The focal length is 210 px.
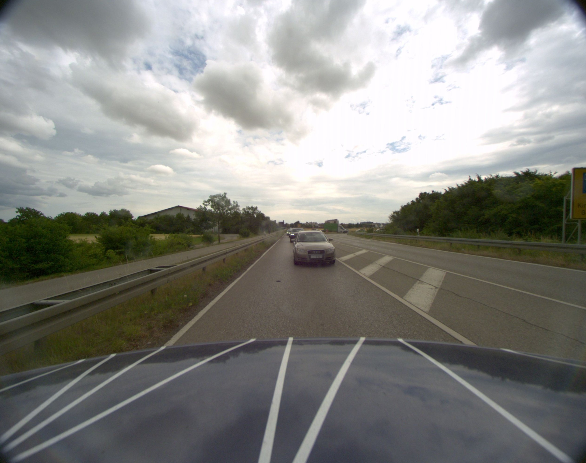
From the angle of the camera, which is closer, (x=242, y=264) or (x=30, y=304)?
(x=30, y=304)

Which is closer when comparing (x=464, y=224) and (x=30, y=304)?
(x=30, y=304)

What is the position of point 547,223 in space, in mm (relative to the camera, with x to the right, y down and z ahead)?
(18721, -596, 15847)

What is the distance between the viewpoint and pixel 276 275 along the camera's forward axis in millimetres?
7611

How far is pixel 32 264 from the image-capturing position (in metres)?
7.72

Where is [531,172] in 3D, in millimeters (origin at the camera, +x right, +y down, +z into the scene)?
(23941, -5972, 21634)

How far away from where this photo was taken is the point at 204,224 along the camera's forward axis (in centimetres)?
6372

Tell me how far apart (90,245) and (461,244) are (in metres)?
19.5

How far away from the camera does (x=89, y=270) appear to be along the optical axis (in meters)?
9.41

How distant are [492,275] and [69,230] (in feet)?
53.5

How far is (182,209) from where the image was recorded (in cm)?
7646

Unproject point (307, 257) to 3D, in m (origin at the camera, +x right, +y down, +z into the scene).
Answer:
(0.55, 1.04, 8.33)

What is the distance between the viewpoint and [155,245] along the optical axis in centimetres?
1393

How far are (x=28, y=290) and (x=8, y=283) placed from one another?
87.3 inches

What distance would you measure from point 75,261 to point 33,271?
153 cm

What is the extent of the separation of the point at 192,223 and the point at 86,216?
106 ft

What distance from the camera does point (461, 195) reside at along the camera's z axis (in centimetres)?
2196

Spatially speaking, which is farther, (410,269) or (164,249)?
(164,249)

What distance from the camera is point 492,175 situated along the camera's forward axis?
22717mm

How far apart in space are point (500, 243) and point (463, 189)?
14.9 m

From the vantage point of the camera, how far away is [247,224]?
62.0 meters

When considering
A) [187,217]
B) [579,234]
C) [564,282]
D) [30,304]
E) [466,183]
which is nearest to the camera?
[30,304]

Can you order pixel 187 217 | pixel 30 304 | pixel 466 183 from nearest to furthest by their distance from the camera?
1. pixel 30 304
2. pixel 466 183
3. pixel 187 217
